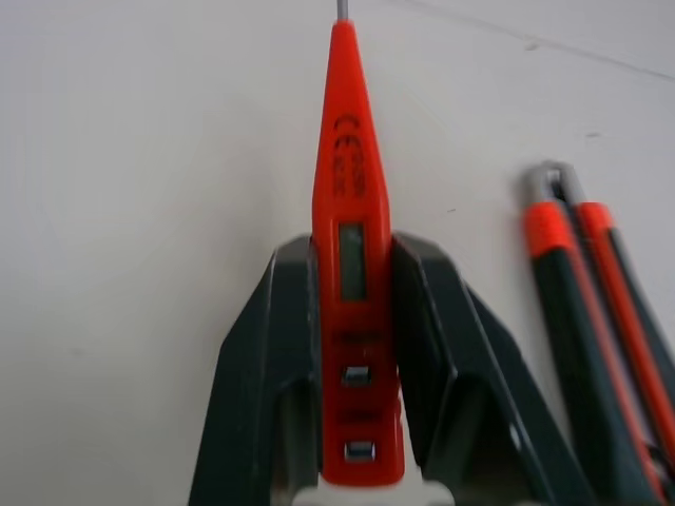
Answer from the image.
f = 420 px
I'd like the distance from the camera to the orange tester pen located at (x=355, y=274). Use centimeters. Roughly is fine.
8 centimeters, roughly.
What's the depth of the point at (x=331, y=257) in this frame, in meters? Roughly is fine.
About 0.08 meters.
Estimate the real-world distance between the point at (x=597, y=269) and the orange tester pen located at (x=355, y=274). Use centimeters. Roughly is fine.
I get 11 centimeters.
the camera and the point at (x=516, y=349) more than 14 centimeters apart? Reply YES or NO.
NO
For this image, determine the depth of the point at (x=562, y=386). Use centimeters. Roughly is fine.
I'd say 13 centimeters.
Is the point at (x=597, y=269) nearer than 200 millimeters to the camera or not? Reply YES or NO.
YES
